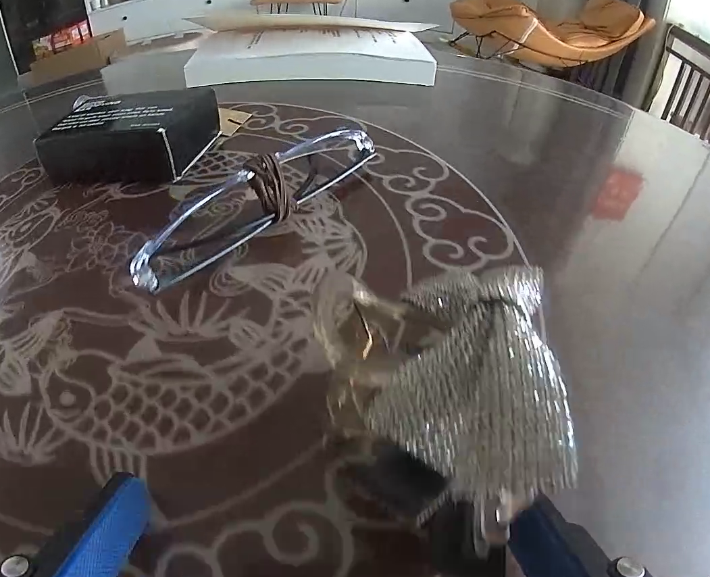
[INFO] the dark round table at [651, 300] depth (from camera): 173mm
[INFO] dist the flat white box at [313, 60] to the black box at [131, 134]: 181mm
[INFO] the flat white box at [313, 60] z distance from camera: 302mm
